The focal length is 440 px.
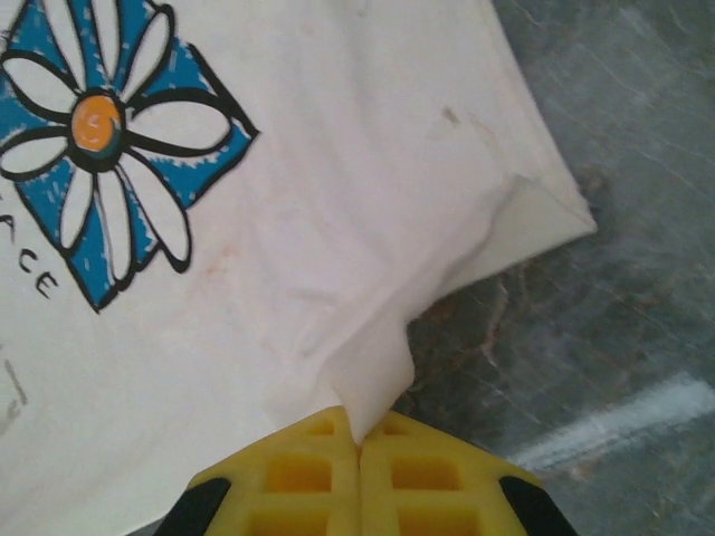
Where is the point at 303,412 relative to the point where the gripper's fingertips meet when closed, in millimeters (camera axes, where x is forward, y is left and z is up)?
(155, 34, -49)

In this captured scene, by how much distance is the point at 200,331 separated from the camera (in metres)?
0.276

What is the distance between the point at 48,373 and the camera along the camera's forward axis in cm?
35.4

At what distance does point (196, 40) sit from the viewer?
0.250 meters

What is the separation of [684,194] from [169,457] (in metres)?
0.333

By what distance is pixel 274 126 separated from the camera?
0.234 meters

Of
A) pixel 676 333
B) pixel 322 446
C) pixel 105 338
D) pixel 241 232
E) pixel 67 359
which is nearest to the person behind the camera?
pixel 322 446

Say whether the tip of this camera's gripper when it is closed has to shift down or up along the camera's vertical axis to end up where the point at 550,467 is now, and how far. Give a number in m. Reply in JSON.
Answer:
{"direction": "down", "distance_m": 0.056}

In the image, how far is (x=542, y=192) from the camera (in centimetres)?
18.2

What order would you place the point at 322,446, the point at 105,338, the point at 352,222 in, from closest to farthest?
the point at 322,446 → the point at 352,222 → the point at 105,338

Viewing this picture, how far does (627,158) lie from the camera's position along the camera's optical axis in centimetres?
16.8

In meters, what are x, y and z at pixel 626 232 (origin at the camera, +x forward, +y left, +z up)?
(0.171, -0.104, 0.012)

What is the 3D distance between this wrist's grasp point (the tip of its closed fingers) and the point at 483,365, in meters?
0.122

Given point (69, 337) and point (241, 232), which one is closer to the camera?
point (241, 232)

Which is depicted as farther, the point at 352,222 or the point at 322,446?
the point at 352,222

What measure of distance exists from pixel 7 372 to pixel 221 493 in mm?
439

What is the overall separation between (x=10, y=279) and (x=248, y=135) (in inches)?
10.76

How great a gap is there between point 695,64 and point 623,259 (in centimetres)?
7.4

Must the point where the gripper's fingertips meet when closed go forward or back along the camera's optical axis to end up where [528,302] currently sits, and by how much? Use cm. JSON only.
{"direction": "forward", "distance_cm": 9.7}

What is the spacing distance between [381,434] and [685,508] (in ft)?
0.567

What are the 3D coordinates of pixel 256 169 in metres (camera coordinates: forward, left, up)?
(0.243, 0.059, 0.053)

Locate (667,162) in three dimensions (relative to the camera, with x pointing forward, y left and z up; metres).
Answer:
(0.163, -0.115, 0.038)

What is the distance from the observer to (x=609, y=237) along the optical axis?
174 mm

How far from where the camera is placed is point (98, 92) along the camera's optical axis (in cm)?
28.9

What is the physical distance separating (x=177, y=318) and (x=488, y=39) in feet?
0.785

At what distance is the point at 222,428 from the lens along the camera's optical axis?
0.910 feet

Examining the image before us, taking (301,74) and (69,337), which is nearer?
(301,74)
